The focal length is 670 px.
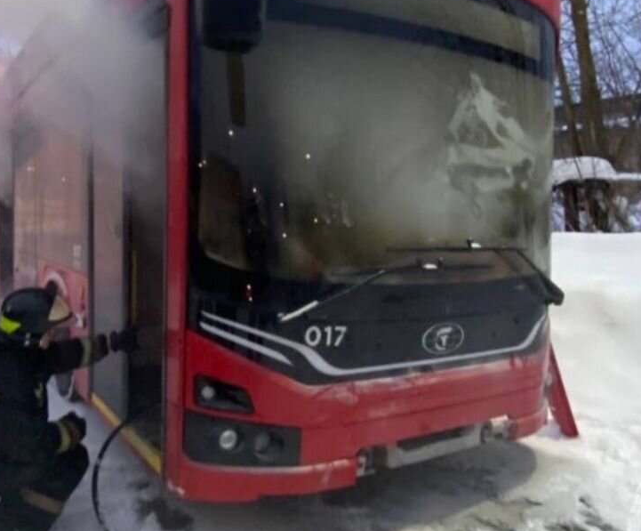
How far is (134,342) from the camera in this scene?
3764mm

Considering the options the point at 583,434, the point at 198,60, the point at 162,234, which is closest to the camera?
the point at 198,60

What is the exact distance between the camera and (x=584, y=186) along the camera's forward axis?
11.1 meters

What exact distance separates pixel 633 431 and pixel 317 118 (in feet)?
10.5

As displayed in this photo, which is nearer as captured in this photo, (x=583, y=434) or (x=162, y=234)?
(x=162, y=234)

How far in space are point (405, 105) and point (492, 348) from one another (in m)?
1.37

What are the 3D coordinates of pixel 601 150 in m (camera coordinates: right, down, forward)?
(5.13, -2.13, 12.81)

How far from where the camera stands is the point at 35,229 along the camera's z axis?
6028 mm

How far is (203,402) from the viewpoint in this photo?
3.07 metres

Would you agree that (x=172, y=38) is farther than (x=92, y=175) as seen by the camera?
No

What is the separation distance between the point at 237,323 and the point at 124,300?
1099 mm

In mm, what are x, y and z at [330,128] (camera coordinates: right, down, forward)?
(44, -631, 3079)

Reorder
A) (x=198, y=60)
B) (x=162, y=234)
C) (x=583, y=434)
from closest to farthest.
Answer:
(x=198, y=60) < (x=162, y=234) < (x=583, y=434)

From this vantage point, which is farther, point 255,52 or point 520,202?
point 520,202

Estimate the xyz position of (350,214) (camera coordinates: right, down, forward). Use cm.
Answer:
(14, -24, 312)

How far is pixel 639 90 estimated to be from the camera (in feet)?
43.5

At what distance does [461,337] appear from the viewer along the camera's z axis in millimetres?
3539

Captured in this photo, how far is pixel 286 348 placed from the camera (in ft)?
9.90

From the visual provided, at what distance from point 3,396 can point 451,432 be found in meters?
2.29

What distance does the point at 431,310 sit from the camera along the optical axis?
11.0 feet

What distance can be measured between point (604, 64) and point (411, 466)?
1185cm

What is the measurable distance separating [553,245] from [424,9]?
6334mm

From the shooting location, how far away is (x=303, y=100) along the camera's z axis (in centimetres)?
303
